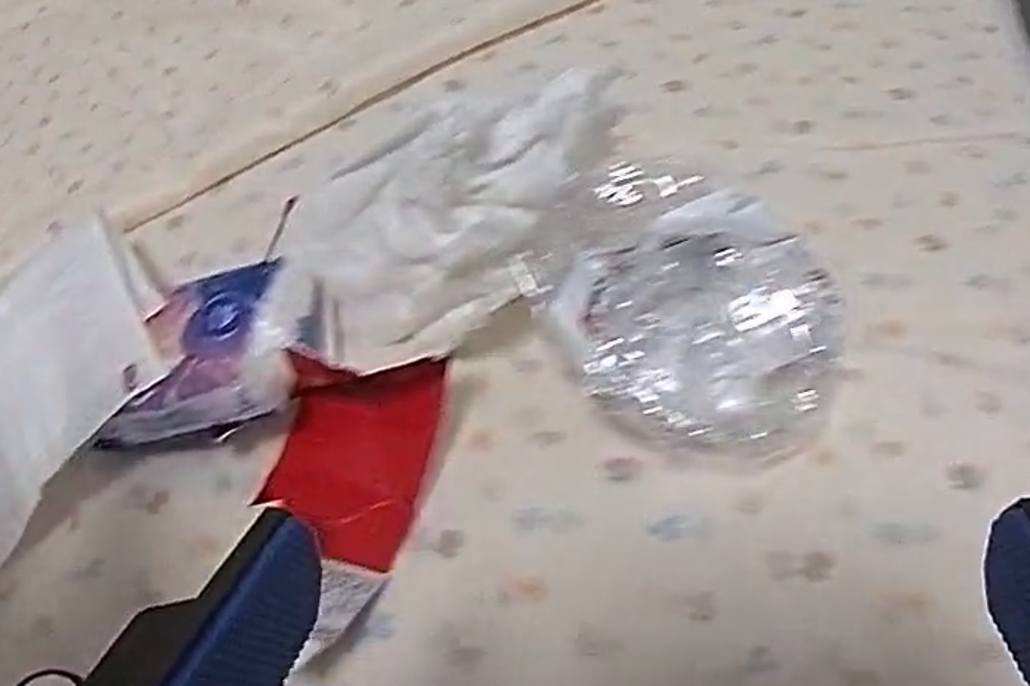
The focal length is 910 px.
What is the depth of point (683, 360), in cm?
23.1
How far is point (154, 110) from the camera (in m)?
0.367
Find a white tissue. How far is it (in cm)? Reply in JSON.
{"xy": [414, 234], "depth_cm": 24.1}
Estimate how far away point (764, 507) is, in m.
0.220
